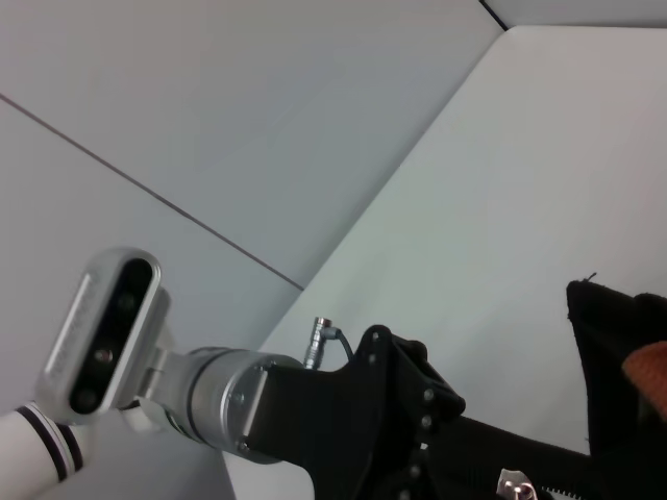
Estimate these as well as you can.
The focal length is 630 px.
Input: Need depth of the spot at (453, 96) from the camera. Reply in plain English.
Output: The range from the camera to the spot at (453, 96) is 76.9 cm.
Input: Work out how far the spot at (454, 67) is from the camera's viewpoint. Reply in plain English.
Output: The picture puts the spot at (454, 67) at a depth of 77.2 cm.
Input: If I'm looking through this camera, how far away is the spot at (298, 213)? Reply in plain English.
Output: The camera's distance to the spot at (298, 213) comes out to 75.9 cm.
